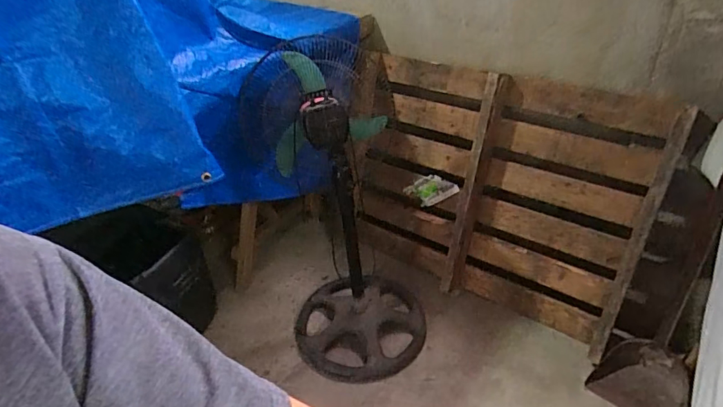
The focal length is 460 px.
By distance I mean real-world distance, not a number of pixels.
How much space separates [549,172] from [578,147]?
103 mm

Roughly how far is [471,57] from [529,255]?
654mm

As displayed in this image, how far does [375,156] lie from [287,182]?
0.464 m

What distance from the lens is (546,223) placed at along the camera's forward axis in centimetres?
135.6

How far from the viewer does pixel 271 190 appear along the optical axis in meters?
1.300

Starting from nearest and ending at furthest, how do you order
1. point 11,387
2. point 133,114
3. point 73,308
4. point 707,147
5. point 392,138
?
point 11,387 < point 73,308 < point 133,114 < point 707,147 < point 392,138

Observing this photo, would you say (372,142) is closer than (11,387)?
No

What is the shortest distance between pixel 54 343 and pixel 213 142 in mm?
1057

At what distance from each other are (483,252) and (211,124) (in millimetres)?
922

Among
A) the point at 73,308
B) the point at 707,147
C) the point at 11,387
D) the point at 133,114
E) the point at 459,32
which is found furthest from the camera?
the point at 459,32

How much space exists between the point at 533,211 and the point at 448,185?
0.278 meters

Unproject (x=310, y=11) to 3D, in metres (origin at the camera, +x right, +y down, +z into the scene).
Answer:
(-0.172, -0.648, 1.542)

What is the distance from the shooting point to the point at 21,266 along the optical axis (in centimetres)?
20.0

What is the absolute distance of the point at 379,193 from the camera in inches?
65.64

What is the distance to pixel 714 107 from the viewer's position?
42.91 inches

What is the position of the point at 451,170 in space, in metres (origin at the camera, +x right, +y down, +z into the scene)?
(0.291, -0.107, 1.483)

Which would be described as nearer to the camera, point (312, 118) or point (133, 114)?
point (133, 114)

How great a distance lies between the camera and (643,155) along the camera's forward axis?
1.170 meters

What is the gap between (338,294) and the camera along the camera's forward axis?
1.525 meters

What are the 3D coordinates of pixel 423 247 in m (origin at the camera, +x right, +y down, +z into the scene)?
(0.220, 0.156, 1.621)

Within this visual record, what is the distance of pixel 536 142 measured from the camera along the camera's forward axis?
4.359 feet

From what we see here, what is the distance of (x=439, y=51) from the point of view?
5.096ft
